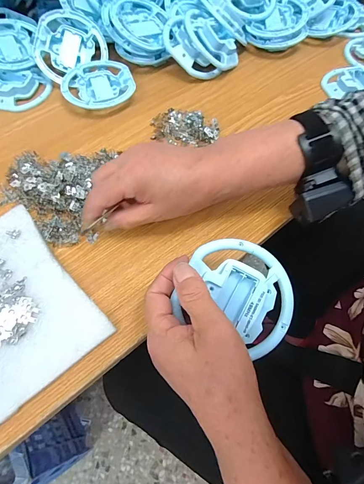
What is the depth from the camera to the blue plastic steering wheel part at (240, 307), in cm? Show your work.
Edge pixels: (189, 263), (292, 317)
Actual size across the line of sight ~ 9.8 cm
Size in the image = sqrt((292 - 189)**2 + (317 - 263)**2) = 116 px
Focal length ~ 300 px
Depth = focal length * actual size / size in the image = 300 * 9.8 / 116 = 25.3 cm
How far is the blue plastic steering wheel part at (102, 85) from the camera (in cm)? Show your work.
Edge pixels: (60, 92), (133, 78)
Actual size across the line of sight ~ 10.7 cm
Size in the image = sqrt((133 - 60)**2 + (92 - 78)**2) = 74 px
Depth = focal length * actual size / size in the image = 300 * 10.7 / 74 = 43.4 cm
